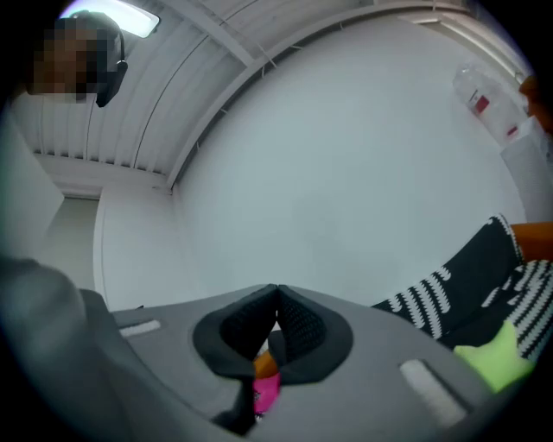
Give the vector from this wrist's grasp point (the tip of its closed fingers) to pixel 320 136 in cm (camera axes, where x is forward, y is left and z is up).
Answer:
(50.8, -23.2, 50.3)

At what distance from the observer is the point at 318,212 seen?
61.5 centimetres

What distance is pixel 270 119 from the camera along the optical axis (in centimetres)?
79.0

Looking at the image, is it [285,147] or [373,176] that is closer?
[373,176]

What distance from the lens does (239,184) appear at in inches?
35.18

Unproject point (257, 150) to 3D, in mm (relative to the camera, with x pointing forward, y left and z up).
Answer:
(830, 146, 480)

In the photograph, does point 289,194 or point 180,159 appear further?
point 180,159

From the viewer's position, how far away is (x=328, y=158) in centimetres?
59.4

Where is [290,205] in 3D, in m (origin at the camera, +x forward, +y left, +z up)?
(0.691, -0.067, 0.077)

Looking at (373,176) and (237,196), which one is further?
(237,196)

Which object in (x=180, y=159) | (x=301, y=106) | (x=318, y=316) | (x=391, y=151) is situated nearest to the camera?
(x=318, y=316)

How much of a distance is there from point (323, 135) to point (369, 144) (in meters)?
0.24

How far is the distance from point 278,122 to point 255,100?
0.45m

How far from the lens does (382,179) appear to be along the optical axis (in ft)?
1.54

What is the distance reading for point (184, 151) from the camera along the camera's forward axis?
121.4cm

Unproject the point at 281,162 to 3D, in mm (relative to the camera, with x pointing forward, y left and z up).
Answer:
(731, -18, 339)

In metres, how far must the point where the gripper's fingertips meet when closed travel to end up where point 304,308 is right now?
0.04

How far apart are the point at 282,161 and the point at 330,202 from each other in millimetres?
365

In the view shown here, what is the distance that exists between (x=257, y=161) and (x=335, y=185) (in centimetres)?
53.1

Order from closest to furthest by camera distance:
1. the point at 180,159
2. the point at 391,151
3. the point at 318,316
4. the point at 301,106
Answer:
the point at 318,316 < the point at 391,151 < the point at 301,106 < the point at 180,159

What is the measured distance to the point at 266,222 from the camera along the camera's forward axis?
2.508 ft

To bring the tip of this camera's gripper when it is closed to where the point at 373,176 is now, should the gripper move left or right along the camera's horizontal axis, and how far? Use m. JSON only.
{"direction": "right", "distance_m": 0.431}

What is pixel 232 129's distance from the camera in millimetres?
987

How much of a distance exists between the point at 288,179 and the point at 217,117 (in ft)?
3.97

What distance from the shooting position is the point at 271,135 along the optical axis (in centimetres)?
77.3

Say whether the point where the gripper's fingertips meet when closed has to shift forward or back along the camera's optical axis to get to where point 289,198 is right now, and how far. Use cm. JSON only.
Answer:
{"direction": "forward", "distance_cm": 59.1}

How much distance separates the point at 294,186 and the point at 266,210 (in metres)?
0.21
